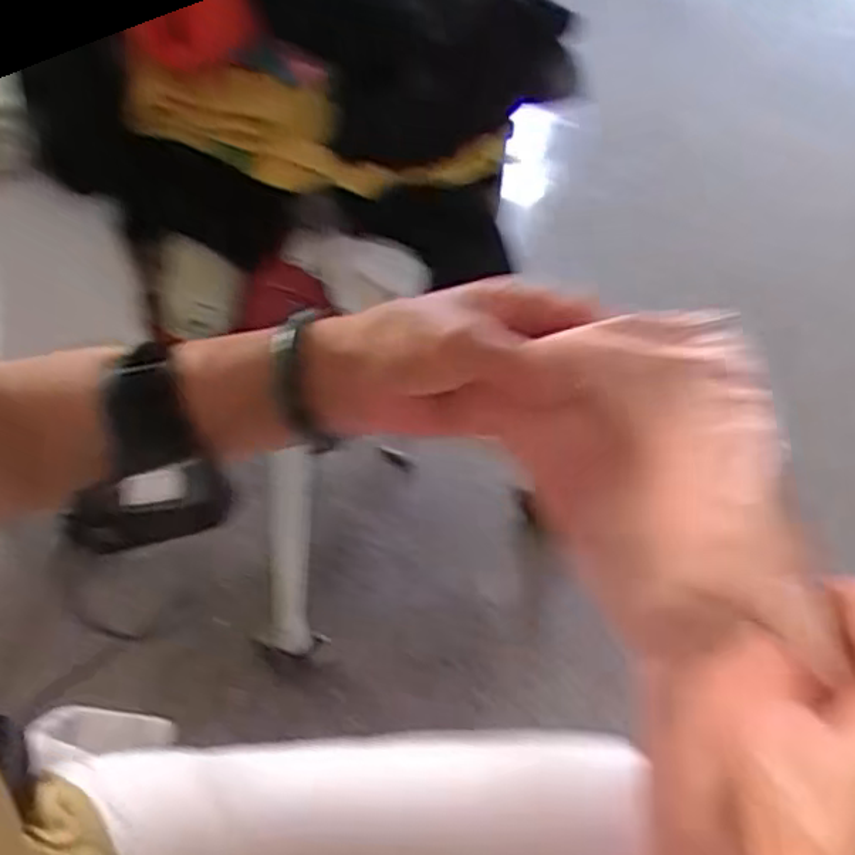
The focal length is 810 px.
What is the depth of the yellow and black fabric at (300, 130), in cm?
71.3
